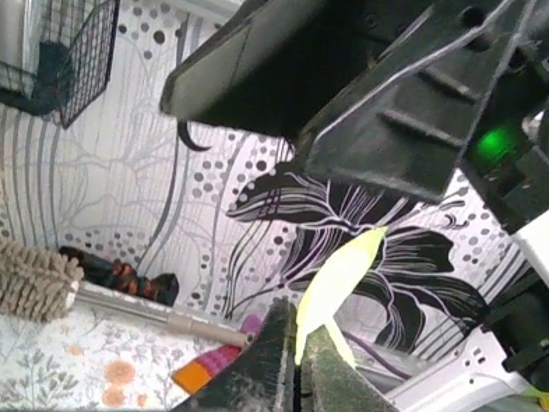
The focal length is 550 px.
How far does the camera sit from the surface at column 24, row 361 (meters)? 0.705 m
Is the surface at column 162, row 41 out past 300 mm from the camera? Yes
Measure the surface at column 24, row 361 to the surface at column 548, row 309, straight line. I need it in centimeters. 62.9 cm
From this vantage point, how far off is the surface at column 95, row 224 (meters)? 0.881 m
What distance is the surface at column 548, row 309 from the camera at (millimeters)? 451 mm
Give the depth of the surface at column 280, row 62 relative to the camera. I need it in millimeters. 221 mm
